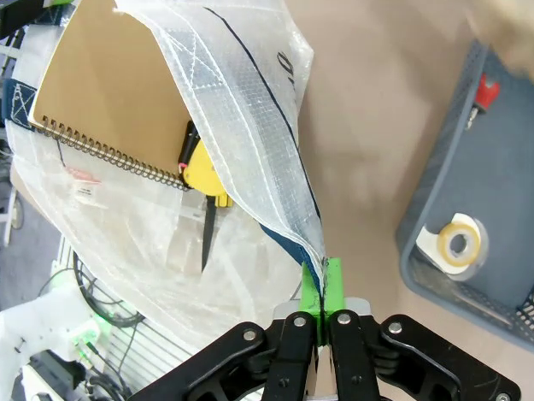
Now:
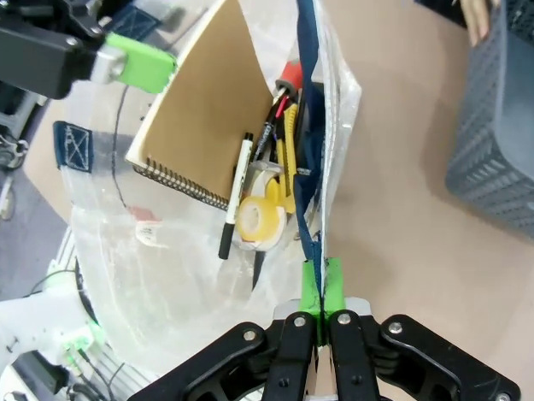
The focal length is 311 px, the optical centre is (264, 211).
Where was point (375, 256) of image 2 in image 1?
[342, 219]
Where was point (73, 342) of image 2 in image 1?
[81, 337]
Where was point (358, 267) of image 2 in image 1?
[325, 232]
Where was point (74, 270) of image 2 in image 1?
[73, 267]
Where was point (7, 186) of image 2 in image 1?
[13, 196]
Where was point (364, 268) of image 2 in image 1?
[331, 233]
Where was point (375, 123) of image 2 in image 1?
[329, 78]
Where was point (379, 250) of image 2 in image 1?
[346, 212]
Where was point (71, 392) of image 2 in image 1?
[88, 385]
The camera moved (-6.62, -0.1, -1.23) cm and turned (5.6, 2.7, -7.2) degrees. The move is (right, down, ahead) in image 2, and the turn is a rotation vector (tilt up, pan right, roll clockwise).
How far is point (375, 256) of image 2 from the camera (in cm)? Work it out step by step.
Same point in image 1: (342, 219)
Lens distortion: too large to triangulate
Depth by eye ≈ 35.9 cm
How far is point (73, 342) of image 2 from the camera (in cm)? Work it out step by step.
Same point in image 1: (81, 337)
Lens distortion: too large to triangulate
Depth by eye ≈ 55.9 cm
